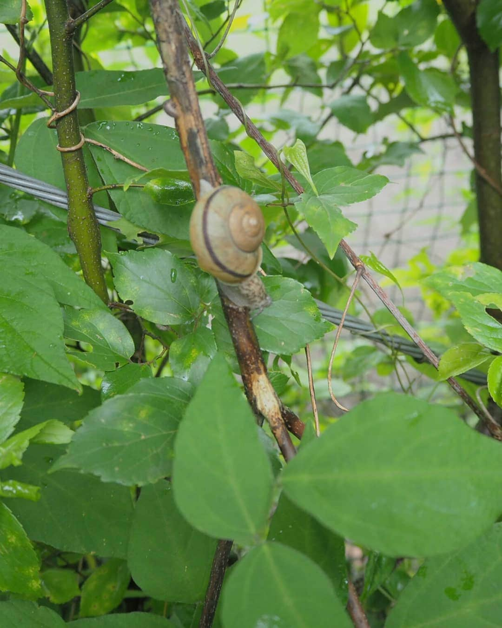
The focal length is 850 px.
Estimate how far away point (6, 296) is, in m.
0.303
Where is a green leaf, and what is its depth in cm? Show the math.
Position in the image: (222, 463)
Edges: (214, 357), (229, 538)
Size in the image = √((229 - 214)² + (538 - 357)²) = 182 px
Physical size ≈ 5.0 cm
Depth = focal length × physical size / size in the image = 850 × 5.0 / 182 = 23.4 cm
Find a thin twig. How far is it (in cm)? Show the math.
Position in the image: (337, 337)
Edges: (335, 404), (358, 266)
Size in the image = √((358 - 335)² + (404 - 266)²) = 140 px
Physical size ≈ 5.5 cm
Depth = focal length × physical size / size in the image = 850 × 5.5 / 140 = 33.4 cm
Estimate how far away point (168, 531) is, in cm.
32.1
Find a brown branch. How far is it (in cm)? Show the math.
Position in the image: (256, 373)
Edges: (222, 294), (287, 460)
Size in the image = √((287 - 222)² + (460 - 294)²) = 178 px
Physical size ≈ 5.8 cm
Depth = focal length × physical size / size in the image = 850 × 5.8 / 178 = 27.7 cm
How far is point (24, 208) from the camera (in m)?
0.417
